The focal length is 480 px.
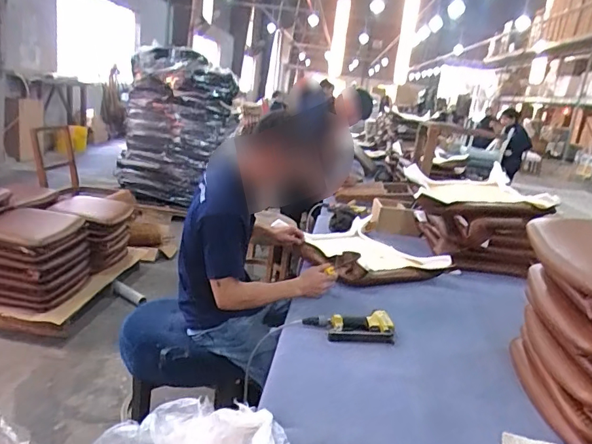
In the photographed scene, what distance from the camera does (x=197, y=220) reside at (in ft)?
4.614

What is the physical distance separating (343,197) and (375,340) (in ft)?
4.983

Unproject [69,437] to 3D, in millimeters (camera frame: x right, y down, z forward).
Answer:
(-943, 894, 1994)

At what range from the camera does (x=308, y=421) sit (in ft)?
3.252

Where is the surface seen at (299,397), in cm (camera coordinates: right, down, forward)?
(0.8, 38.6, 105.3)

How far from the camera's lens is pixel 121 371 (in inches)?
91.65

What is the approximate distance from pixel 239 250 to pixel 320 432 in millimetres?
621

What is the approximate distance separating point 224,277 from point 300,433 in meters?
0.551

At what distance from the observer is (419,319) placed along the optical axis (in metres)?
1.442

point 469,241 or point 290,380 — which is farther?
point 469,241

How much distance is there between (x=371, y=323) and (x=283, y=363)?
30.8 centimetres

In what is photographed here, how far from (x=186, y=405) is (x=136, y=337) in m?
0.486

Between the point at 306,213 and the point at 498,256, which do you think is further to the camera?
the point at 306,213

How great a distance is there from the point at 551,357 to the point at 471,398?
19.7 centimetres

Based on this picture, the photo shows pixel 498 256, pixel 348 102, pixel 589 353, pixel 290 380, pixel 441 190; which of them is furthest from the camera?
pixel 348 102

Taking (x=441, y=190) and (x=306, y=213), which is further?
(x=306, y=213)

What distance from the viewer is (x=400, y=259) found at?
6.094 ft

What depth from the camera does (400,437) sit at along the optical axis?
3.165ft

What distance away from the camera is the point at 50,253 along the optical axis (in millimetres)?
2644

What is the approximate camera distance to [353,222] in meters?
2.114

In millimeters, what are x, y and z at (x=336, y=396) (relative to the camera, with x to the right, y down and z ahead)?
(92, 392, 1076)

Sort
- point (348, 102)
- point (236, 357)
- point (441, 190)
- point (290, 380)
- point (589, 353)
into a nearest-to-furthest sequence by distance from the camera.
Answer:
point (589, 353) → point (290, 380) → point (236, 357) → point (441, 190) → point (348, 102)

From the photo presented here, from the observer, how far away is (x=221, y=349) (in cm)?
151.1
